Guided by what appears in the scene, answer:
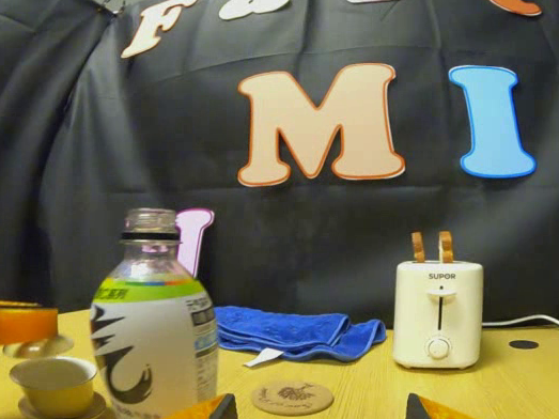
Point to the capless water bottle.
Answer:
[153, 341]

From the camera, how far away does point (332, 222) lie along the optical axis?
745 mm

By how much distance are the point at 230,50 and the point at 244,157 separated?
37.5cm

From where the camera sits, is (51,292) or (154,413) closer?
(154,413)

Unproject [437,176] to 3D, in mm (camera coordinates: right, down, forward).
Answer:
(331, -86, 674)

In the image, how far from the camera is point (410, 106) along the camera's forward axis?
70.8 centimetres

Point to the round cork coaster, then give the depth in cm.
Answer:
(291, 398), 35.0 cm

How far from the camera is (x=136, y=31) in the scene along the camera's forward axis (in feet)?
3.426

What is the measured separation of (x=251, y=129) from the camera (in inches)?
32.78

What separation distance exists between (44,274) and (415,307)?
42.57 inches

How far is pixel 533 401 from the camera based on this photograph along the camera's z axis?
0.251 meters

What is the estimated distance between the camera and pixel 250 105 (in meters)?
0.841

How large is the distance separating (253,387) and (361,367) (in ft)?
0.564

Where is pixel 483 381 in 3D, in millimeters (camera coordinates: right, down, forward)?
(263, 252, 340)

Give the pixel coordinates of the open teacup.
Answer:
(52, 383)

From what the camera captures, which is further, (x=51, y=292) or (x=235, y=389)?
(x=51, y=292)

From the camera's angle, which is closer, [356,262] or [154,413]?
[154,413]

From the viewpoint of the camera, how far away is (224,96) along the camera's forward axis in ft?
2.844

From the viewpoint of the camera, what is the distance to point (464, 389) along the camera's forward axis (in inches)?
12.88

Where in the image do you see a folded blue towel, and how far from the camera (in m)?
(298,331), 0.602 m

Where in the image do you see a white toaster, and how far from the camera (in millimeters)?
(438, 314), 404 millimeters

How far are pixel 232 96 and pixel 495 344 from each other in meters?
0.879
